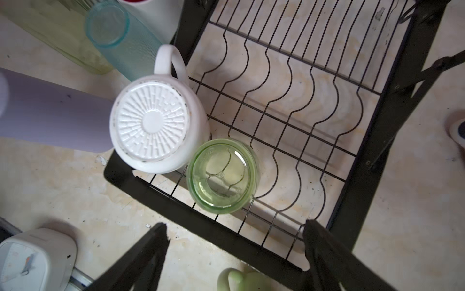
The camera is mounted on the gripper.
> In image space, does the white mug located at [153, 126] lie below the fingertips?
No.
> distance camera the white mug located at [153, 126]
The white mug located at [153, 126] sits 15.6 centimetres from the camera.
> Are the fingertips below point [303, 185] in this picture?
Yes.
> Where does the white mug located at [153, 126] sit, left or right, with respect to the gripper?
With respect to the fingers, the white mug located at [153, 126] is located on the left.
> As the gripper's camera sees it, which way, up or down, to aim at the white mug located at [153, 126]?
For the fingers to point right at the white mug located at [153, 126], the wrist-cam view says move up.
